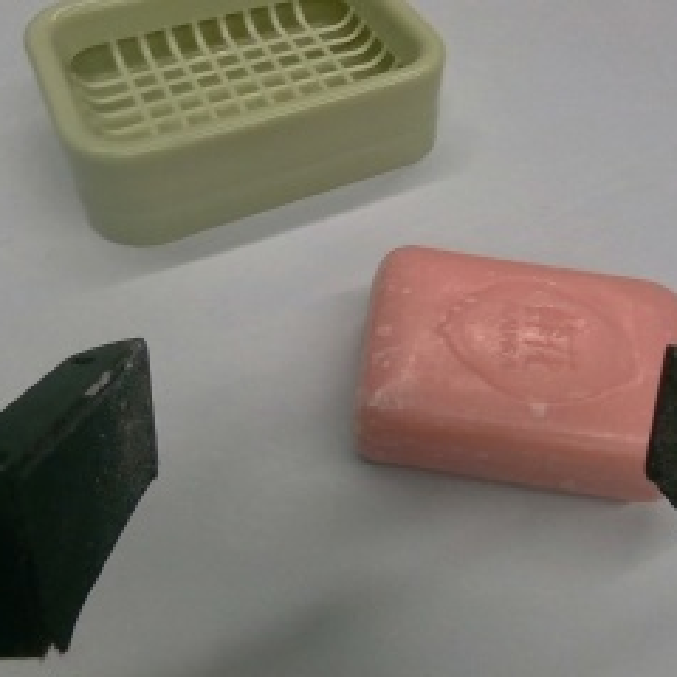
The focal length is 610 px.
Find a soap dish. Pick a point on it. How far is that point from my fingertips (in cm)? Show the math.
Where the fingertips would meet: at (393, 379), depth ≈ 11.4 cm
Soap dish: at (235, 71), depth ≈ 21.3 cm
Forward = object depth - fingertip depth = 21.3 - 11.4 = 9.9 cm
Right of the fingertips ≈ -4.7 cm
Down from the fingertips ≈ -10.0 cm
Total distance = √(forward² + right² + down²) = √(9.9² + (-4.7)² + (-10.0)²) = 14.8 cm
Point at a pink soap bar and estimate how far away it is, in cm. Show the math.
Pixel: (514, 351)
Opposite edges: (503, 481), (537, 266)
Span in pixels = √((537 - 503)² + (481 - 266)²) = 218 px
True span ≈ 5.3 cm
Depth = focal length × true span / span in pixels = 610 × 5.3 / 218 = 14.8 cm
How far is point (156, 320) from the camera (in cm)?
17.3
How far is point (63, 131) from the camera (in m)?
0.166
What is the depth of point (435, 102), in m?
0.199
